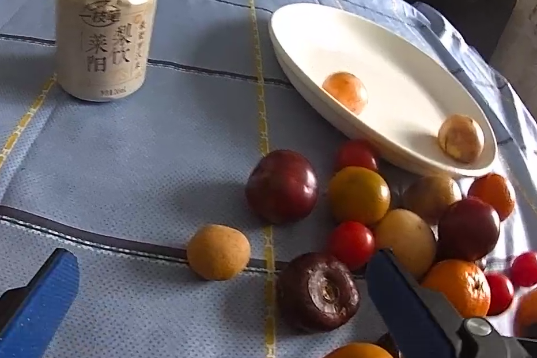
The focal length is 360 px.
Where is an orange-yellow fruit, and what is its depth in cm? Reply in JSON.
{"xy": [343, 87], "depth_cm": 25.2}
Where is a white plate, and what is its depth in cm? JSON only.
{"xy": [318, 40], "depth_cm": 35.5}
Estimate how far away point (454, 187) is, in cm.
19.7
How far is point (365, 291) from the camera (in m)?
0.176
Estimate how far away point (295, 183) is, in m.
0.179
